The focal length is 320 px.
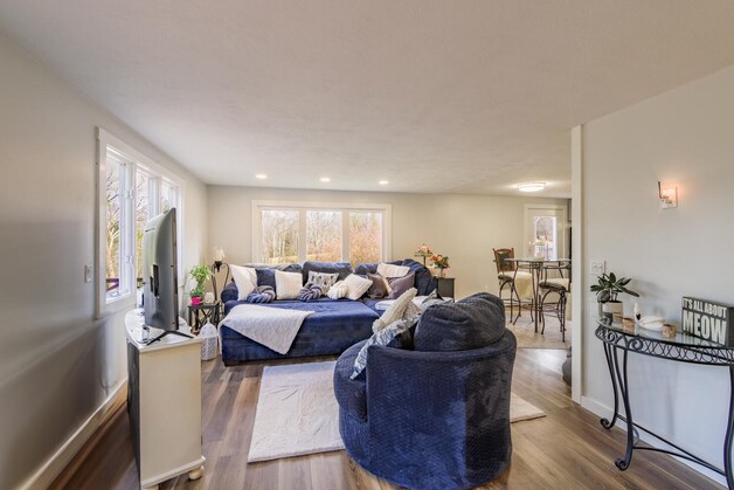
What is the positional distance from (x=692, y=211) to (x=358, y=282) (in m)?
3.73

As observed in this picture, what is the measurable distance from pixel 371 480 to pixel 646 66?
2778 mm

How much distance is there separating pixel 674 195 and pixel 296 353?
3.55 meters

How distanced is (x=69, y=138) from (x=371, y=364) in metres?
2.32

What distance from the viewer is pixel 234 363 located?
355 centimetres

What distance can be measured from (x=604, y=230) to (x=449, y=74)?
1.80 metres

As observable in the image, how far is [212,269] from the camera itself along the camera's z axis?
527 centimetres

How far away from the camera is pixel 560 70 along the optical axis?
1.82 meters

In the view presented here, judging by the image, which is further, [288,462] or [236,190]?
[236,190]

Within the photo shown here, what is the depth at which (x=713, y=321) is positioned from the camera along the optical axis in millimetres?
1742

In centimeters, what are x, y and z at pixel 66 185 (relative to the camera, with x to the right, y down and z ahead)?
(-184, -37, 199)

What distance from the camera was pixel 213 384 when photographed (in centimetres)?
307

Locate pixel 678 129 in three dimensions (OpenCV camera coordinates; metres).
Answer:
(1.99, -0.74, 2.06)

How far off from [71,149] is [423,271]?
4.37 meters

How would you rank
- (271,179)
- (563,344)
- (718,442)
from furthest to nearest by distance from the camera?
(271,179)
(563,344)
(718,442)

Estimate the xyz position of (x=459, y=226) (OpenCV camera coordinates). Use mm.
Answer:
(1939, -393, 6743)

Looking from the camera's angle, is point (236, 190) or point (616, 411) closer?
point (616, 411)

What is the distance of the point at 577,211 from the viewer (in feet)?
9.02

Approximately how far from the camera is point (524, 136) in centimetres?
297

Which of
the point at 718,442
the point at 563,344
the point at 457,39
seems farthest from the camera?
the point at 563,344

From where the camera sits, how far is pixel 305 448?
6.93 ft

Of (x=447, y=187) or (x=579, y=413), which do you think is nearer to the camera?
(x=579, y=413)

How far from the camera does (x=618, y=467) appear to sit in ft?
6.43
